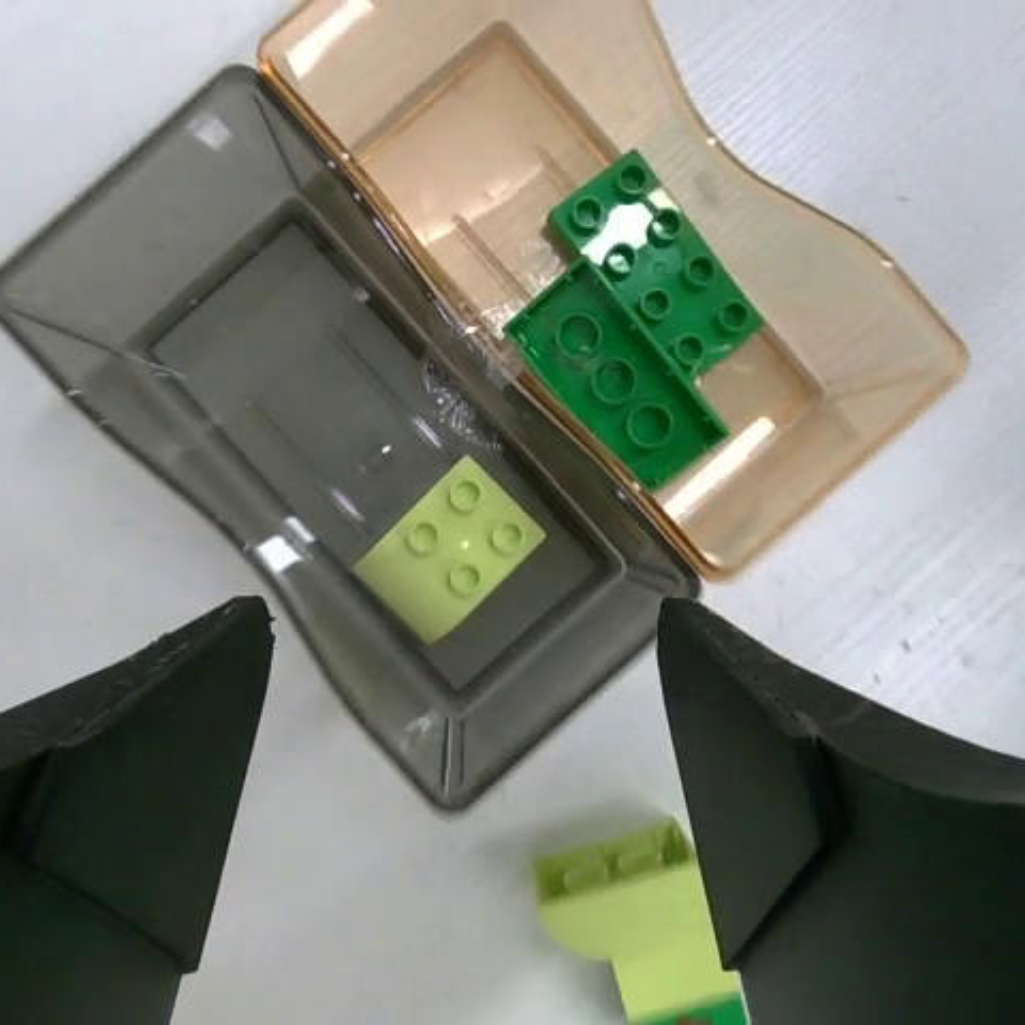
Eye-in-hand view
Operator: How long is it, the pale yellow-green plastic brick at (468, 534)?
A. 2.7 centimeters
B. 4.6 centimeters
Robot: B
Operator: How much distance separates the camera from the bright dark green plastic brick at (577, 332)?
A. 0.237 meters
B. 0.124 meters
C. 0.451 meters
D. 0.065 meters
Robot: A
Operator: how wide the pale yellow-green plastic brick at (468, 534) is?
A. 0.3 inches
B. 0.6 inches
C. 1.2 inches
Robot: C
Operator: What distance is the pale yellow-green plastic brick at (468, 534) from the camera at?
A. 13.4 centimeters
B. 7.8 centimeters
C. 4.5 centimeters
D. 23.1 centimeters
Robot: D
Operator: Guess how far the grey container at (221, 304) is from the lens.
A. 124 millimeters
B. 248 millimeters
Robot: B
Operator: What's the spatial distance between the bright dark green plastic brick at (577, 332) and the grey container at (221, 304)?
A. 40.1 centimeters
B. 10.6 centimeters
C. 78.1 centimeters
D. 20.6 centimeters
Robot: B
